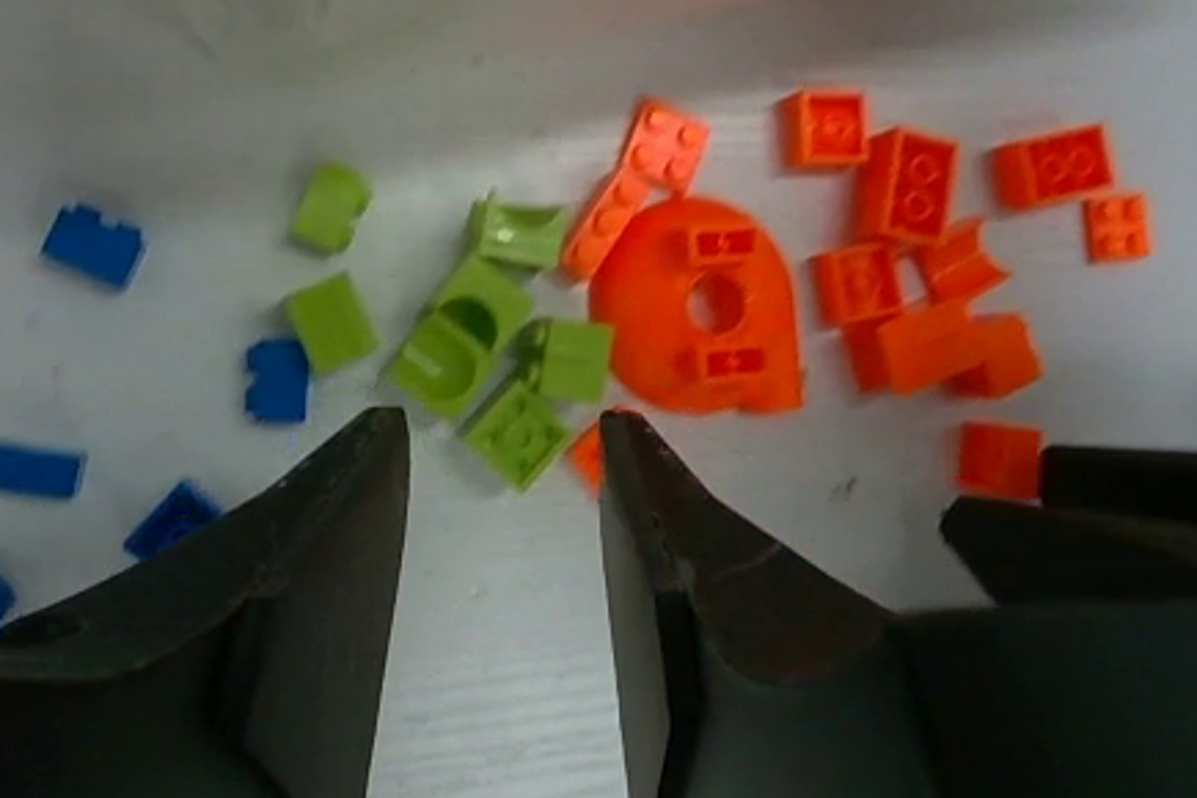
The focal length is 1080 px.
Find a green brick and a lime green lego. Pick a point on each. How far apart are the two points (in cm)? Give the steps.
Green brick: pixel (518, 436), depth ≈ 21.2 cm
Lime green lego: pixel (328, 320), depth ≈ 19.8 cm
Gap across the image ≈ 4.1 cm
Depth gap = 21.2 - 19.8 = 1.4 cm
Total distance = √(gap across the image² + depth gap²) = √(4.1² + 1.4²) = 4.3 cm
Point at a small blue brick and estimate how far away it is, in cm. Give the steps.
Location: (97, 246)
Edge pixels: (54, 226), (137, 264)
Size in the image = √((137 - 54)² + (264 - 226)²) = 91 px
True size ≈ 1.6 cm
Depth = focal length · true size / size in the image = 1080 · 1.6 / 91 = 19.0 cm
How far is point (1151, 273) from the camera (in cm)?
26.6
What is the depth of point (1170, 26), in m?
0.27
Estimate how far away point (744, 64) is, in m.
0.24
